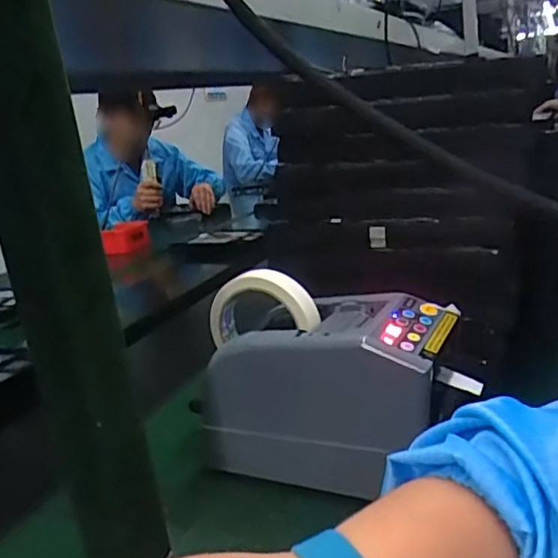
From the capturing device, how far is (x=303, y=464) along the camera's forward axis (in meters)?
0.454

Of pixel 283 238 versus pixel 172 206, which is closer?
pixel 283 238

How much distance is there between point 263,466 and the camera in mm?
474

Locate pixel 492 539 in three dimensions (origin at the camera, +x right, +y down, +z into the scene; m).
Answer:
(0.087, 0.107, 0.239)

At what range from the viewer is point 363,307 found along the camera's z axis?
19.32 inches

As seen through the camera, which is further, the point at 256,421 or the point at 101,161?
the point at 101,161

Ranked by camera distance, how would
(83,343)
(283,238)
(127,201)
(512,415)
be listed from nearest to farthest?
(512,415) < (83,343) < (283,238) < (127,201)

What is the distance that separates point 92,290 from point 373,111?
0.346 m

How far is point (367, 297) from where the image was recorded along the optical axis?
49.2 centimetres

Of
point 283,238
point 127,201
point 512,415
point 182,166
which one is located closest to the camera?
point 512,415

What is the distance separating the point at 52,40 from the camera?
0.318 meters

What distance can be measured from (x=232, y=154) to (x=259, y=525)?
2.347 m

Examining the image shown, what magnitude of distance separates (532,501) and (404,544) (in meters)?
0.055

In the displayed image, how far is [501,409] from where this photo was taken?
282 mm

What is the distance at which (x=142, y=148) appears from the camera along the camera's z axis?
215.6cm

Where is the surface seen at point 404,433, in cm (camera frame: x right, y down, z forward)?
(8.8, 10.8, 41.0)

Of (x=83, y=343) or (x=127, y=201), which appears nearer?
(x=83, y=343)

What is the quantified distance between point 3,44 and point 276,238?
1.203 feet

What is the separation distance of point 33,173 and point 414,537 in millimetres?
260

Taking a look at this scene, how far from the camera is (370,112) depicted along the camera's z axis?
1.885 feet

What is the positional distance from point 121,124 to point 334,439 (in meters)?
1.883

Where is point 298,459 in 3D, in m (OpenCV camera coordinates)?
(0.015, 0.141, 0.457)

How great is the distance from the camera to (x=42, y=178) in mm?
320
